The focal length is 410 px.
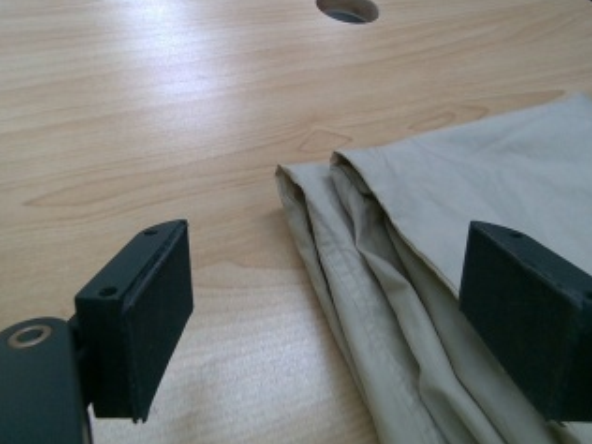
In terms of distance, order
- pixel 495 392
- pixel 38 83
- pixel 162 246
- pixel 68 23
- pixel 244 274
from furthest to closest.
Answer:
pixel 68 23 > pixel 38 83 > pixel 244 274 > pixel 495 392 > pixel 162 246

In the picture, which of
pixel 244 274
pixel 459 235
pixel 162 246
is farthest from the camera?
pixel 244 274

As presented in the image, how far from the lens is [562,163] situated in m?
0.190

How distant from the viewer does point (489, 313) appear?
0.281 ft

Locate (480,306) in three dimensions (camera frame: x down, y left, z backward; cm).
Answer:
(1.9, -4.1, -9.0)

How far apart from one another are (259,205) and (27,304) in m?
0.097

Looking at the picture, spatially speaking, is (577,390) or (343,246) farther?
(343,246)

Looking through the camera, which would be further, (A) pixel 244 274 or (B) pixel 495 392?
(A) pixel 244 274

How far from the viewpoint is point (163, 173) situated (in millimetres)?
188

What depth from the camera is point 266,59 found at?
0.256 m

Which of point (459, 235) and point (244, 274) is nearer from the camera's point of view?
point (459, 235)

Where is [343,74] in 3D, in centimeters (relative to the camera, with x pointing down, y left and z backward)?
(-9.4, -3.0, -25.7)

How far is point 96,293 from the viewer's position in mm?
67

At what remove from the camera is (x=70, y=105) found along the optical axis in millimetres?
207

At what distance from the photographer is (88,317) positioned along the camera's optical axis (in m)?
0.066

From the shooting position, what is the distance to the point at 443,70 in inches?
10.84

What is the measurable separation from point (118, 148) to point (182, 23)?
0.401ft

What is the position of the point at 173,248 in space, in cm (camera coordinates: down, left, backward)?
(0.6, 2.7, -8.9)

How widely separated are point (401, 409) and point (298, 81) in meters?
0.190

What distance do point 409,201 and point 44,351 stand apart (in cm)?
12.1

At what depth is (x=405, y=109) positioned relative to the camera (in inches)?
9.55

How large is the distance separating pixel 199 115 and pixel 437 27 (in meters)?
0.210
